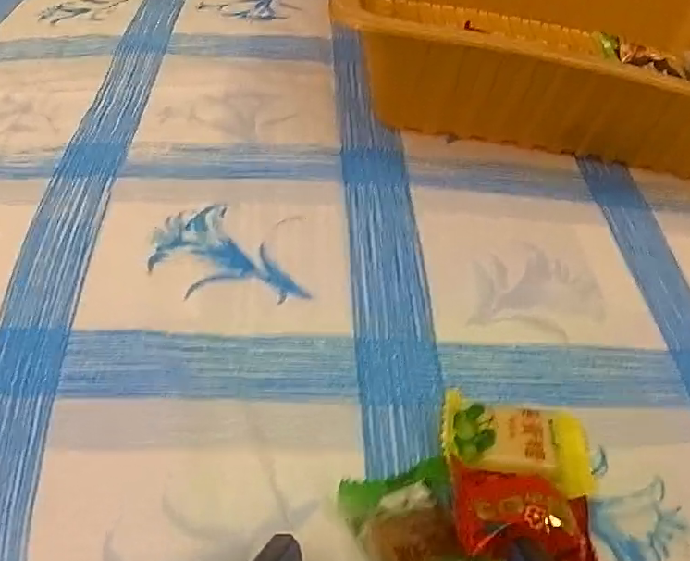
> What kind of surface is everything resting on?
A blue and white checked cloth with flower prints
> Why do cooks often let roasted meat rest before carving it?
Resting helps the meat keep more of its juices when it is cut.
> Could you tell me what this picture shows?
A few small wrapped packets that look like candies lie on a blue and white checked cloth, with a yellowish-brown container holding more wrapped items behind them.
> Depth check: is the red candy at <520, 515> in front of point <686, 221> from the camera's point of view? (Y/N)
Y
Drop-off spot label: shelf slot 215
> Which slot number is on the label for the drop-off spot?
The label gives slot 215.
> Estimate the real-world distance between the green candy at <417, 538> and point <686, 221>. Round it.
0.23 meters
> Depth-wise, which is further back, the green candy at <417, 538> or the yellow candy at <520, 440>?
the yellow candy
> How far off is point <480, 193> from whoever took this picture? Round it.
0.29 meters
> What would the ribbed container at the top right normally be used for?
Holding or storing small items
